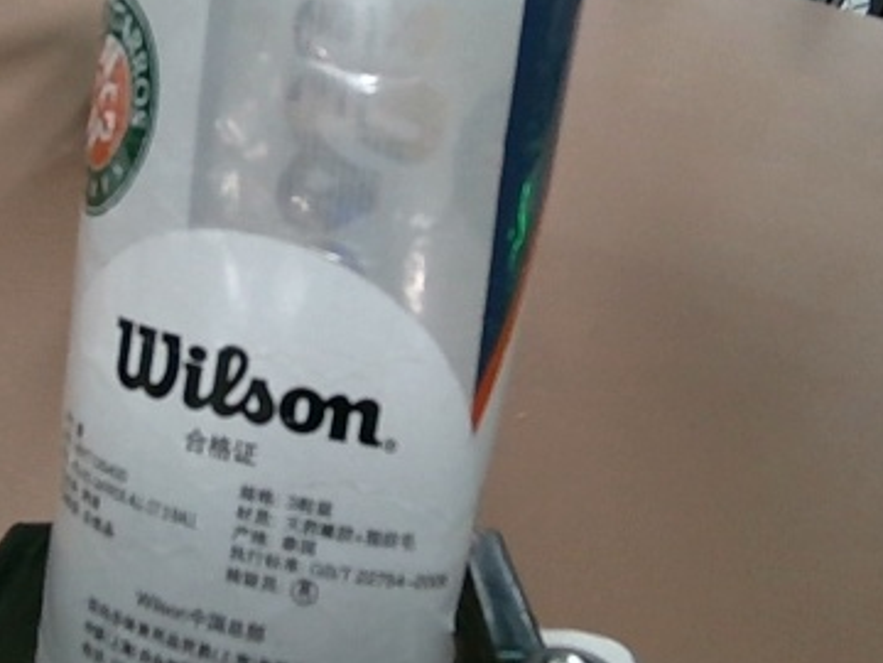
- the can near [307, 286] left-right offset from the fingertips (inches): right 0.4
- the can near [307, 286] vert. offset from the gripper axis, wrist cam (inches): up 2.5
